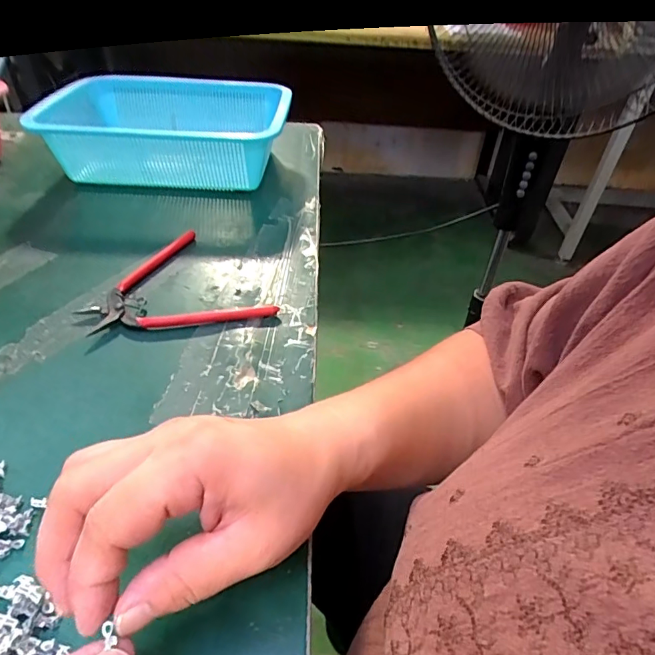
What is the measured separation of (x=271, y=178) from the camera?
56.4cm

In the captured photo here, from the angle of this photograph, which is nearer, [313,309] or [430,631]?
[430,631]

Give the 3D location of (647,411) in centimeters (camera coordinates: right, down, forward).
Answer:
(10.6, 2.8, 15.7)

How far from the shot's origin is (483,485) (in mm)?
185

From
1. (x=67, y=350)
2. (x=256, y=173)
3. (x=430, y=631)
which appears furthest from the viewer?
(x=256, y=173)

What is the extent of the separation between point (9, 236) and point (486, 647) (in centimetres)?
49.0

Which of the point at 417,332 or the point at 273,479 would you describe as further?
the point at 417,332

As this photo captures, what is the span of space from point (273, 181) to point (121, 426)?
0.361 metres

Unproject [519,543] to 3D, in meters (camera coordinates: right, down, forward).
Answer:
(0.062, 0.070, 0.154)

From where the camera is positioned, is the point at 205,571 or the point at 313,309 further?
the point at 313,309

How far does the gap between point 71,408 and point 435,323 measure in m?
1.411

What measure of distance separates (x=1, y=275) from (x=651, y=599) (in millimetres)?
469

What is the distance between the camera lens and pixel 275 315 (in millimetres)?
374

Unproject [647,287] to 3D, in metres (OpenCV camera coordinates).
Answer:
(0.133, -0.017, 0.196)

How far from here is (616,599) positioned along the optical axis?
125 mm

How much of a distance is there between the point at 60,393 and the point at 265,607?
0.639 feet

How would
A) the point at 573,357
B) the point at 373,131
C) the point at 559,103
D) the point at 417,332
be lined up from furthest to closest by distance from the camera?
the point at 373,131, the point at 417,332, the point at 559,103, the point at 573,357

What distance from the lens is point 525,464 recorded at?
177mm

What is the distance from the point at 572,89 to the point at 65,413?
76.4 cm

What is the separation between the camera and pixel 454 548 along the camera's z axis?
17.1 cm

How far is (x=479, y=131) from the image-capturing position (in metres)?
2.116

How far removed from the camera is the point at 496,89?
0.786 metres

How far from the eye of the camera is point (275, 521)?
18.1 cm
